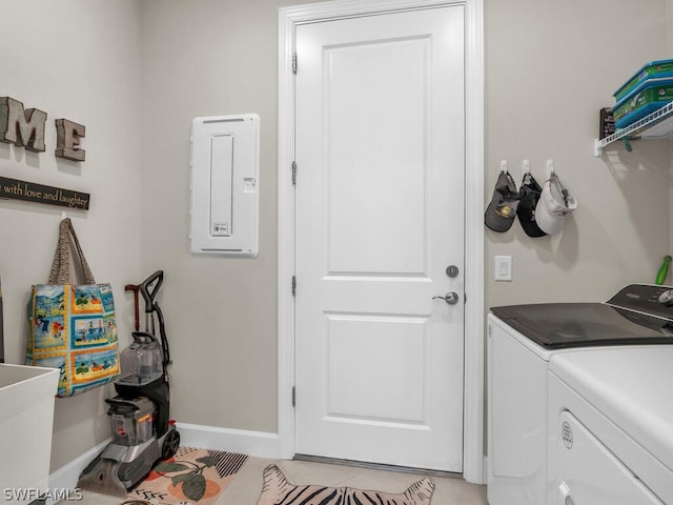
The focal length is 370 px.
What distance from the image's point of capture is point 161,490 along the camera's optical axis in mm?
1799

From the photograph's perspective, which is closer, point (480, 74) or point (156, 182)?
point (480, 74)

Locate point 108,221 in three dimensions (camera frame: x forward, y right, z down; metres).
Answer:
(2.06, -1.26, -0.17)

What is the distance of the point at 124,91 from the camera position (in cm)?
217

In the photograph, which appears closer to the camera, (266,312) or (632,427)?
(632,427)

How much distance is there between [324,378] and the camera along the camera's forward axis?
207 cm

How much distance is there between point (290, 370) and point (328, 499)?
64 centimetres

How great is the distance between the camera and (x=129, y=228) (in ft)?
7.25

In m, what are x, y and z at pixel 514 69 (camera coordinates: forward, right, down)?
(1.85, 0.89, -0.91)

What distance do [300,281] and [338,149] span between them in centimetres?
76

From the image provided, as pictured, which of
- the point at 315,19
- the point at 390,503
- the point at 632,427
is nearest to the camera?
the point at 632,427

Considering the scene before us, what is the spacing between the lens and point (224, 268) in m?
2.19

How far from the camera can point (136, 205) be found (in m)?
2.26

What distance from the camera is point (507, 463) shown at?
137 cm

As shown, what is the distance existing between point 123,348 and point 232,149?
1.32m

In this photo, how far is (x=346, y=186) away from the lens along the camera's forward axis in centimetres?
203

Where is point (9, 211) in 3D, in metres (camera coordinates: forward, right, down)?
(1.55, -1.36, -0.17)

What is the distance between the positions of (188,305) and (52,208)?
84cm

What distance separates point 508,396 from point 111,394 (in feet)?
6.64

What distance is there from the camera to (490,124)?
187 centimetres

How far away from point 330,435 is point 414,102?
1.85m

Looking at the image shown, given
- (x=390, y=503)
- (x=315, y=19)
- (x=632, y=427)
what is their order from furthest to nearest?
1. (x=315, y=19)
2. (x=390, y=503)
3. (x=632, y=427)

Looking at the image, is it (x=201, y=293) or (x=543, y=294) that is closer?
(x=543, y=294)
